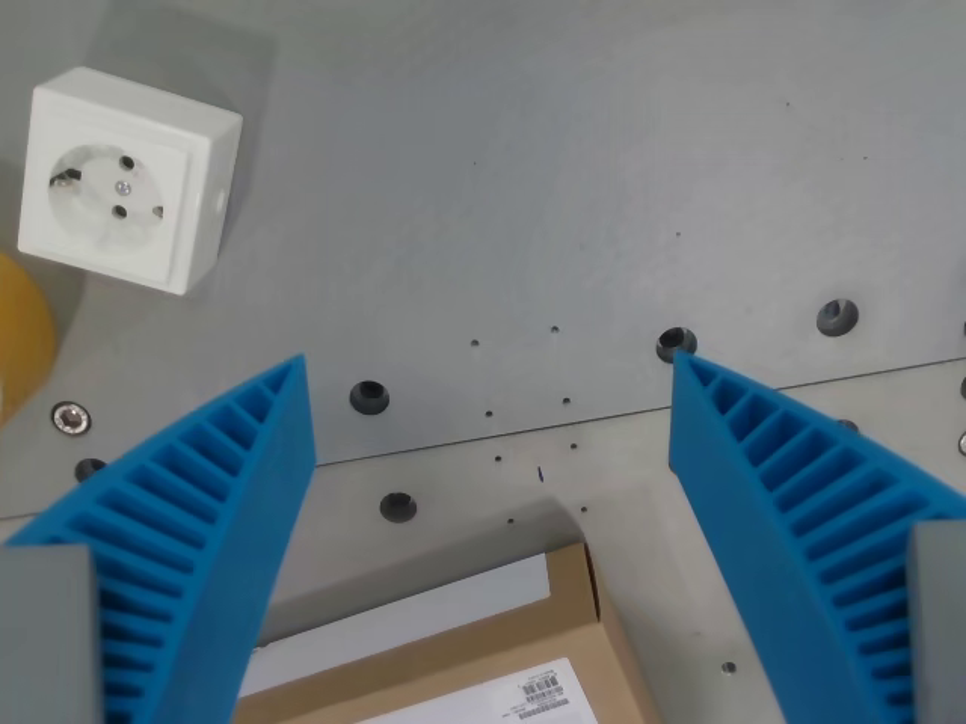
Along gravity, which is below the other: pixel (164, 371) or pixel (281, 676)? pixel (164, 371)
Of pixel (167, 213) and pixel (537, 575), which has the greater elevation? pixel (167, 213)
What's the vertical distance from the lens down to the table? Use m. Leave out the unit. 0.370
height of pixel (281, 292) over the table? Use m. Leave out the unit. 0.000
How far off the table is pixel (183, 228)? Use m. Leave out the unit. 0.047
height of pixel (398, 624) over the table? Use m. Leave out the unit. 0.022
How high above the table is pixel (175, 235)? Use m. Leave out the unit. 0.049
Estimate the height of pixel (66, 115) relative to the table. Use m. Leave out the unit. 0.047
